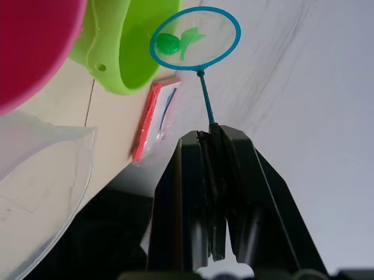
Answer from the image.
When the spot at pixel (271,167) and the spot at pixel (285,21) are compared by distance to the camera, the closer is the spot at pixel (271,167).
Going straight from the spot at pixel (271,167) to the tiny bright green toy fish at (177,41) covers 15.1 cm.
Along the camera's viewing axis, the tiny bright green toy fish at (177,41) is 18.6 cm out.
